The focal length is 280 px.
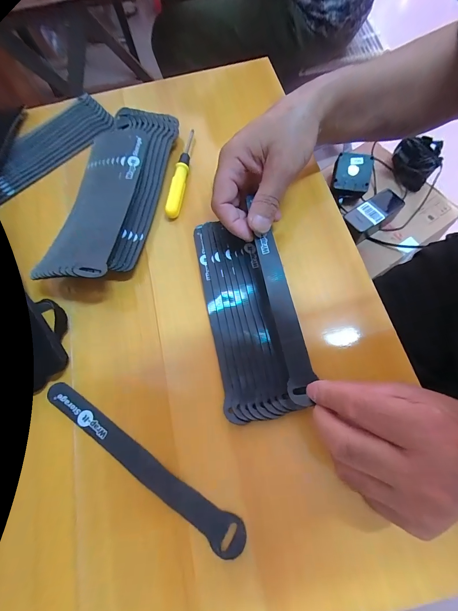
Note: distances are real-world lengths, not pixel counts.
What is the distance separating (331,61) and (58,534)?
0.933 m

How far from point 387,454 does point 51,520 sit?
0.271 meters

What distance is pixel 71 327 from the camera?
0.896 feet

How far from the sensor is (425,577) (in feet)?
0.632

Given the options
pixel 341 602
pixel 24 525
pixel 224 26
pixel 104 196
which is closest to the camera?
pixel 341 602

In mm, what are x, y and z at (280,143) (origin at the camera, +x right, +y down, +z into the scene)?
(42, -134, 230)

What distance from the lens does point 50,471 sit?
25.4cm

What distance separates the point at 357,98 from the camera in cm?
25.6

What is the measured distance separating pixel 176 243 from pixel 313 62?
62.6 cm

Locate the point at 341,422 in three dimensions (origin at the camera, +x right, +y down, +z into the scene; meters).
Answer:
(0.074, 0.077, 0.183)

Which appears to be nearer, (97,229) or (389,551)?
(389,551)

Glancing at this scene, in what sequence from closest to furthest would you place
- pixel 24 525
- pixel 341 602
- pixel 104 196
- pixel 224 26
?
pixel 341 602 → pixel 24 525 → pixel 104 196 → pixel 224 26

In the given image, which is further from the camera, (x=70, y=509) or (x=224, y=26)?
(x=224, y=26)

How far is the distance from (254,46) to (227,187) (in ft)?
1.798

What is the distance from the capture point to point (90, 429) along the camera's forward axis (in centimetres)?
23.7

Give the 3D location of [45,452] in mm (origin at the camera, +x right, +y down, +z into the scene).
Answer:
(-172, 137, 260)

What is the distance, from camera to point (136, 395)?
25.1 centimetres

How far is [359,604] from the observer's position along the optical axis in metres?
0.190

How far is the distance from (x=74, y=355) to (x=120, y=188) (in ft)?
0.592

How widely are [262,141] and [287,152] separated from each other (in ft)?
0.076

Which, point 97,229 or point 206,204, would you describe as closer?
point 97,229

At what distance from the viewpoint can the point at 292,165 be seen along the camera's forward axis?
239 millimetres

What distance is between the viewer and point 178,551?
0.663ft
